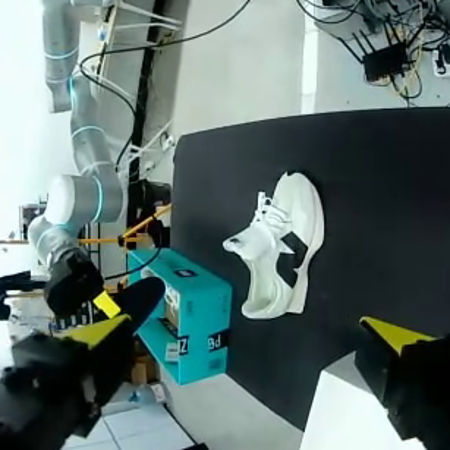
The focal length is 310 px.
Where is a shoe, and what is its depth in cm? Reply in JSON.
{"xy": [285, 235], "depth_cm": 55.5}
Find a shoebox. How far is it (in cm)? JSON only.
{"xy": [183, 332], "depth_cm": 71.6}
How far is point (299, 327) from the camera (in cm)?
61.4
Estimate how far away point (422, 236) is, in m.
0.415
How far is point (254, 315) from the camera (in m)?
0.564
